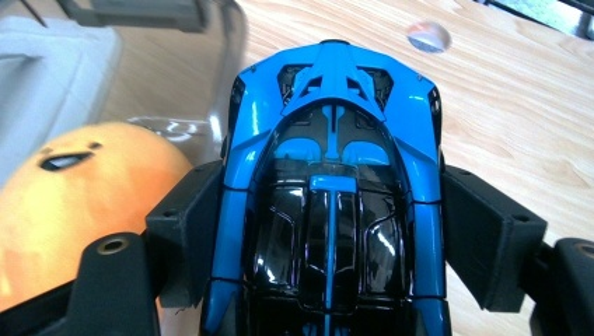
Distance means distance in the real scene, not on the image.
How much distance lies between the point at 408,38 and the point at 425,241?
336mm

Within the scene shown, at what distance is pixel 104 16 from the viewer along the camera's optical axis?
208mm

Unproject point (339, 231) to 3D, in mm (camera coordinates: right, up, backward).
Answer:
(10, -15, -71)

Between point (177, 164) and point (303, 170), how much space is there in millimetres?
136

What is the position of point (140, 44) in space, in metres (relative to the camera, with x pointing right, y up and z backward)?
(-0.176, 0.140, -0.342)

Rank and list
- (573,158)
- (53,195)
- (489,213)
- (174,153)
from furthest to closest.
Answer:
(573,158) > (174,153) > (53,195) > (489,213)

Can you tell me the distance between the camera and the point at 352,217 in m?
0.07

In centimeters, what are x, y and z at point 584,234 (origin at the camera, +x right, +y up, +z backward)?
(24.3, -5.6, -25.5)

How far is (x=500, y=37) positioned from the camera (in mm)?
349

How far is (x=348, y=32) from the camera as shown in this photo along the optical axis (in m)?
0.35

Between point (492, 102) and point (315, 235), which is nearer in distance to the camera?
point (315, 235)

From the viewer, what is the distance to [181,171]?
0.19 meters

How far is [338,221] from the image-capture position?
0.237 feet

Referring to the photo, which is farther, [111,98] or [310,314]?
[111,98]

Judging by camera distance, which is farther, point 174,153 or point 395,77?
point 174,153

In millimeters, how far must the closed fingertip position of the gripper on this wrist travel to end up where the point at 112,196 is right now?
114

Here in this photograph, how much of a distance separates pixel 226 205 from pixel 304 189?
20 millimetres

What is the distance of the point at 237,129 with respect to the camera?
0.268 feet

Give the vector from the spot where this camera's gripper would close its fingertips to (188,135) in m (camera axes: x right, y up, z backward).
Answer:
(-0.113, 0.038, -0.182)

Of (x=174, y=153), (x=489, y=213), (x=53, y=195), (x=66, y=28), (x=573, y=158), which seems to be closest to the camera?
(x=489, y=213)

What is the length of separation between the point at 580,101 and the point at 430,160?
1.162 ft

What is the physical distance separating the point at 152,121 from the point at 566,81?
434 millimetres

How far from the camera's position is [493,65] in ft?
1.09

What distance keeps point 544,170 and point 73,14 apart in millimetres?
405

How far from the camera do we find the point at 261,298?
2.78 inches

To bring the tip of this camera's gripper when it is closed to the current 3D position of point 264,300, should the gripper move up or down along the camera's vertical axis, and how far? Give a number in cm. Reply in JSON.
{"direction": "down", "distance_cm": 2.4}

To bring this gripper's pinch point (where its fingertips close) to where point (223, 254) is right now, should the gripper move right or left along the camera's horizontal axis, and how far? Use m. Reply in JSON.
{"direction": "left", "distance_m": 0.026}
